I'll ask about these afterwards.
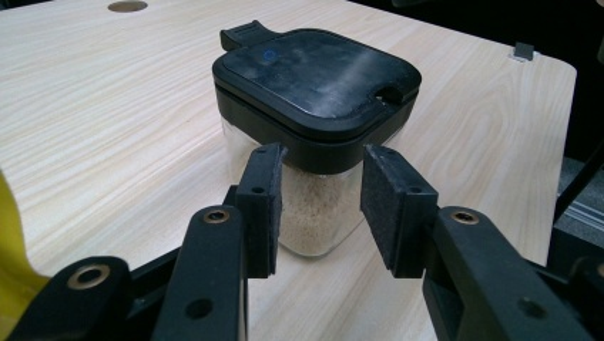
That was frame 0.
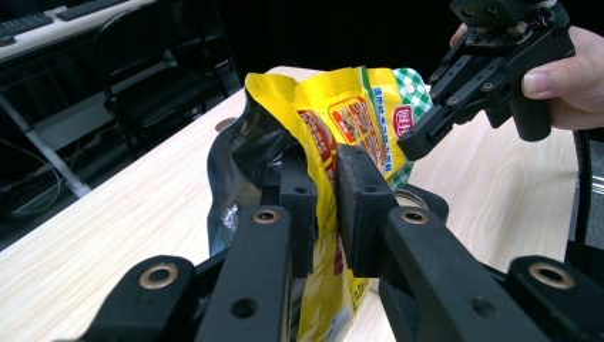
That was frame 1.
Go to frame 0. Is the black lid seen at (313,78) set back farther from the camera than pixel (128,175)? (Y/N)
N.
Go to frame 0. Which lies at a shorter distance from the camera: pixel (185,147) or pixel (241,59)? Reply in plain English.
Pixel (241,59) is nearer.
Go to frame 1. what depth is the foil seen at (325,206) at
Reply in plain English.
Around 10.4 centimetres.
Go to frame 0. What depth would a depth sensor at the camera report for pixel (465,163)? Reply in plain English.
About 22.8 centimetres from the camera.
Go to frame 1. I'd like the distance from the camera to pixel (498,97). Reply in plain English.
The depth is 20.8 centimetres.
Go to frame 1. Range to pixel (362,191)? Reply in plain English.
Roughly 8.2 centimetres from the viewpoint.
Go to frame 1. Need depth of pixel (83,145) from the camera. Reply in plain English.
Around 178.6 centimetres.
